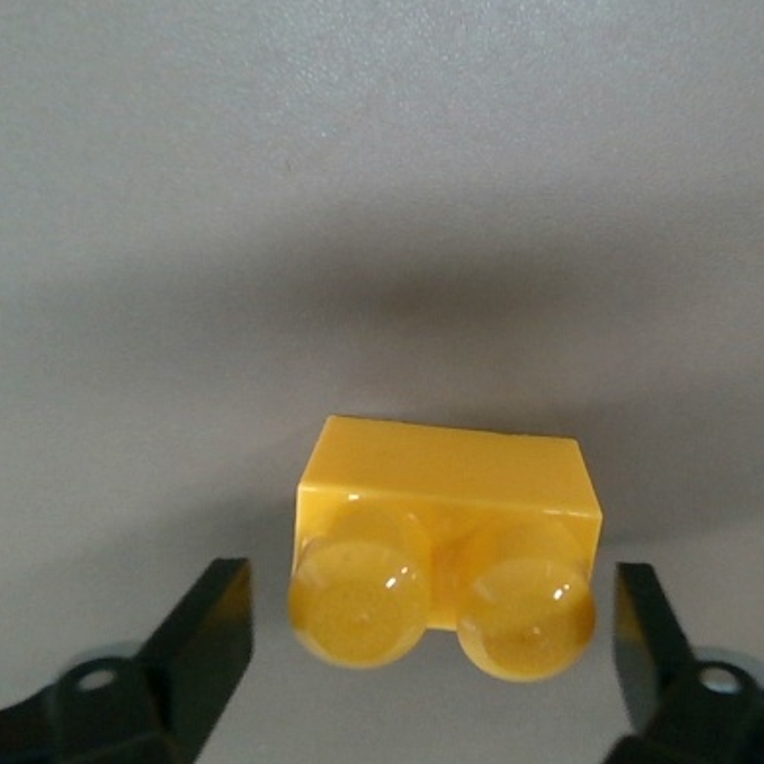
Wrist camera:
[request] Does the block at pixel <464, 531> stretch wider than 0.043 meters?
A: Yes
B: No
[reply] A
